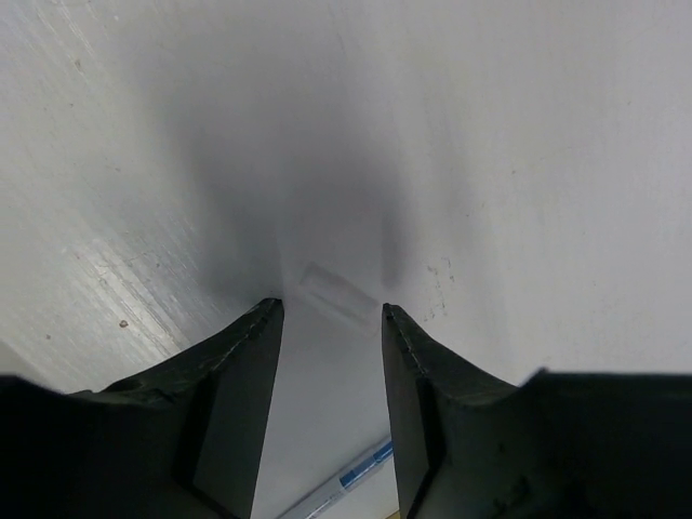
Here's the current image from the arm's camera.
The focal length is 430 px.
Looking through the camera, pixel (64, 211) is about 12.0 centimetres away.
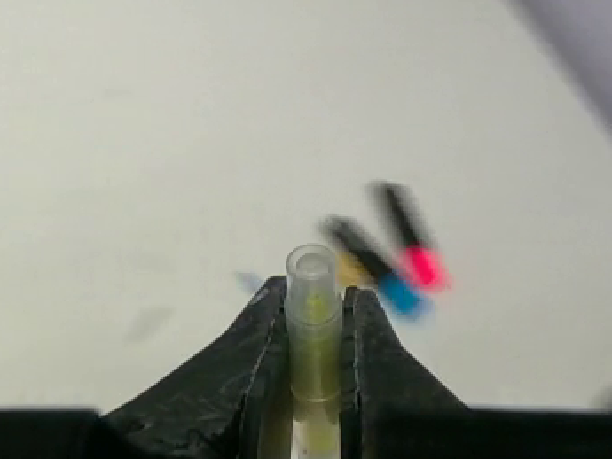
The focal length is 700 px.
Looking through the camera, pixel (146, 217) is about 55.7 centimetres away.
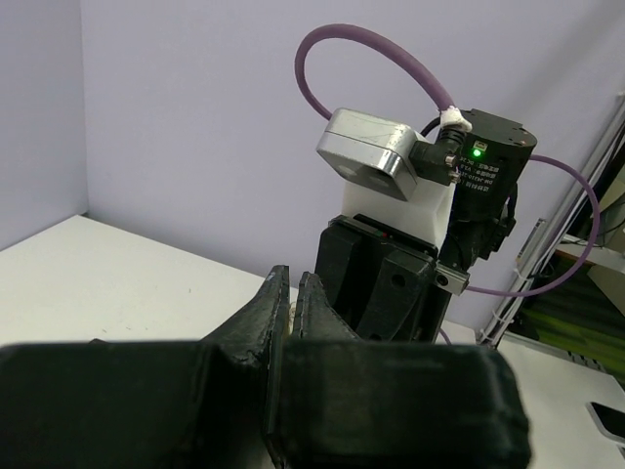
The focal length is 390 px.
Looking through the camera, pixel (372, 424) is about 3.0 centimetres away.
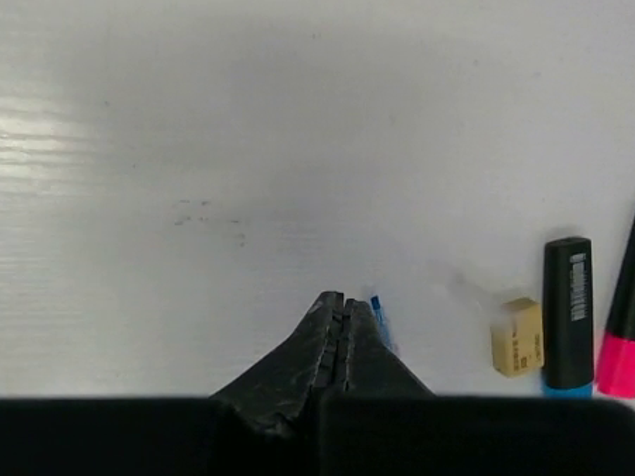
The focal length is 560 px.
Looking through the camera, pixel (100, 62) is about 18.4 centimetres away.
